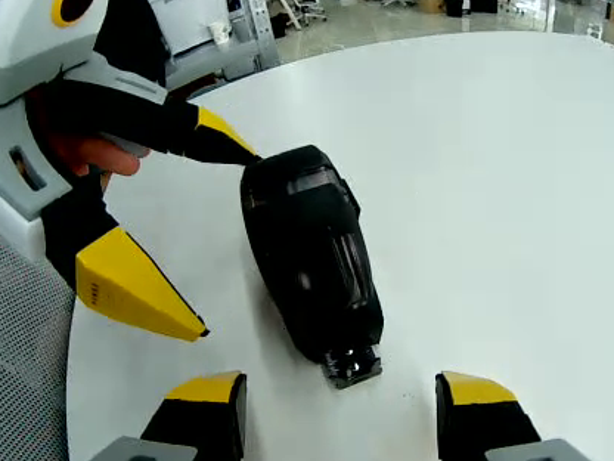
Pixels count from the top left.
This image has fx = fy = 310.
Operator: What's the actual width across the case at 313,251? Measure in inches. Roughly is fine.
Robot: The case at 313,251: about 2in.
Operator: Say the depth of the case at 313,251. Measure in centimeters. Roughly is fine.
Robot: It's about 12cm away.
